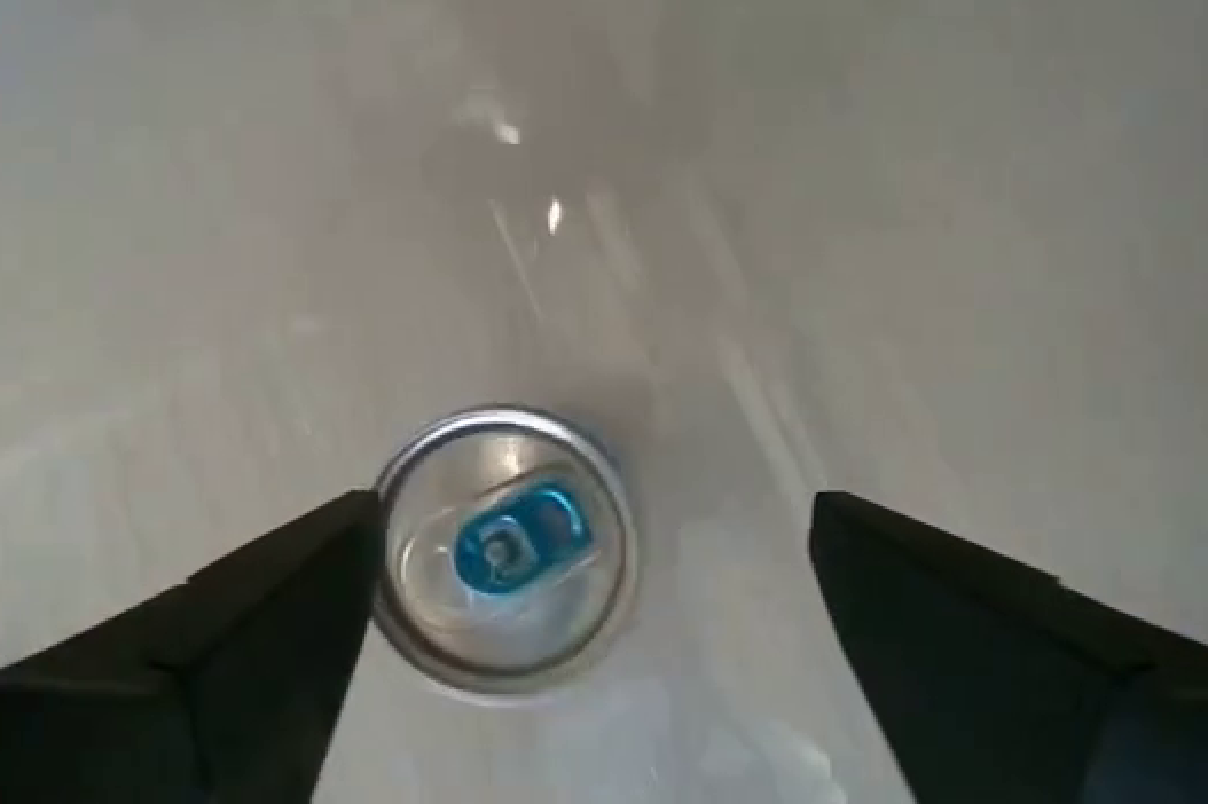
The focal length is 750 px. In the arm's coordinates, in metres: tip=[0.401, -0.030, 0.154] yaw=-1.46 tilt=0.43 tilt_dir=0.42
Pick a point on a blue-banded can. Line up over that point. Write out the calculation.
Blue-banded can: at (480, 640)
Spot straight below the gripper: (631, 479)
Gap right in the image ≈ -0.054 m
Gap up in the image ≈ -0.058 m
Image right, in the arm's axes = (cos(yaw), sin(yaw)) = (cos(-1.46), sin(-1.46)) = (0.111, -0.994)
Image up, in the arm's axes = (-sin(yaw), cos(yaw)) = (0.994, 0.111)
Move = gap right · image right + gap up · image up = -0.054 · (0.111, -0.994) + (-0.058) · (0.994, 0.111) = (-0.064, 0.047) m
Target = tip + move = (0.401, -0.030) + (-0.064, 0.047) = (0.337, 0.017) m
Distance to move = √((-0.064)² + 0.047²) = 0.079 m
Already lined up (within 0.02 m)? 0.079 ≥ 0.02, so no
